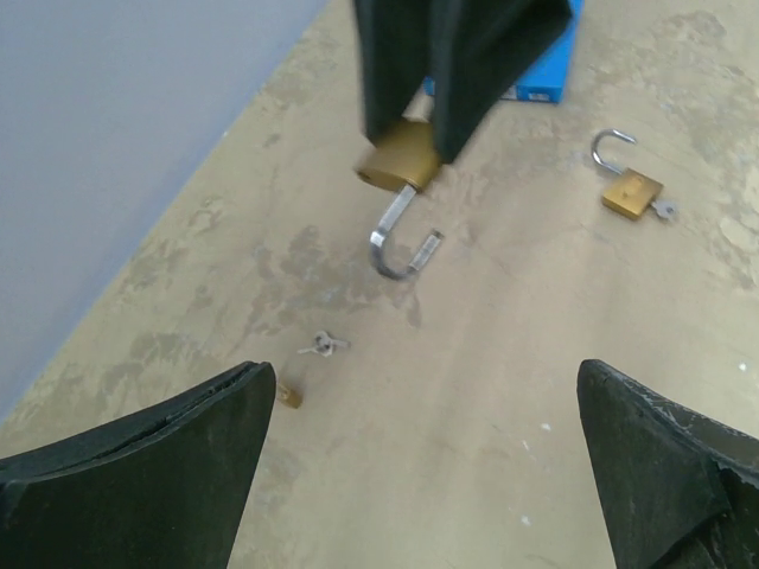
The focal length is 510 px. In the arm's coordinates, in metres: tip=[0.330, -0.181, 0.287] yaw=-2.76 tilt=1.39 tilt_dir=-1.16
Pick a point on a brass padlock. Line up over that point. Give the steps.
Brass padlock: pixel (632, 192)
Where the gripper would land: (497, 515)
Gap right in the image ≈ 0.146 m
Gap up in the image ≈ 0.280 m
Image right, in the arm's axes = (cos(yaw), sin(yaw)) = (cos(-2.76), sin(-2.76)) = (-0.928, -0.372)
Image up, in the arm's axes = (-sin(yaw), cos(yaw)) = (0.372, -0.928)
Move = gap right × image right + gap up × image up = 0.146 × (-0.928, -0.372) + 0.280 × (0.372, -0.928) = (-0.031, -0.314) m
New position = tip + move = (0.330, -0.181) + (-0.031, -0.314) = (0.299, -0.495) m
Distance to move = √((-0.031)² + (-0.314)²) = 0.316 m
Lined up already (within 0.02 m)? 0.316 ≥ 0.02, so no
